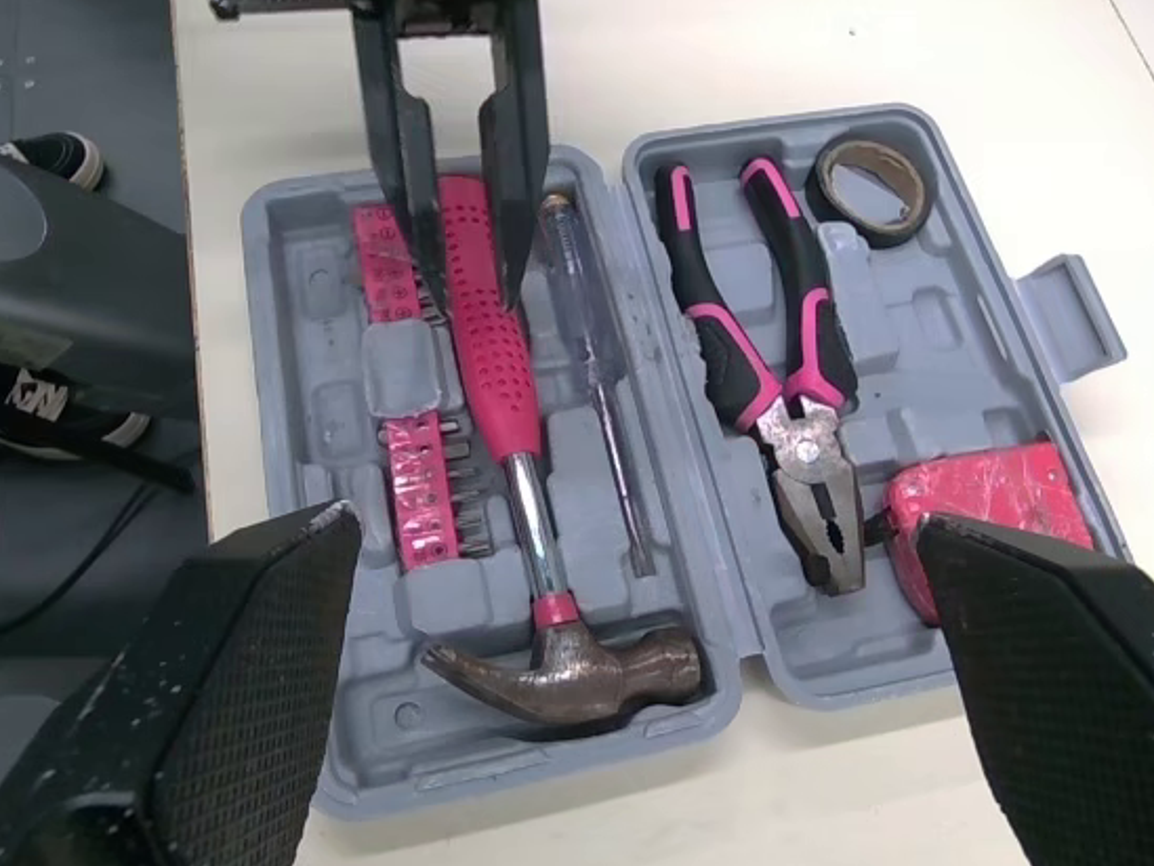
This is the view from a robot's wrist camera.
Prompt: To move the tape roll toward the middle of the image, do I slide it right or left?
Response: Left

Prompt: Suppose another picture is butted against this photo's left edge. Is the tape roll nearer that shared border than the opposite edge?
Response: No

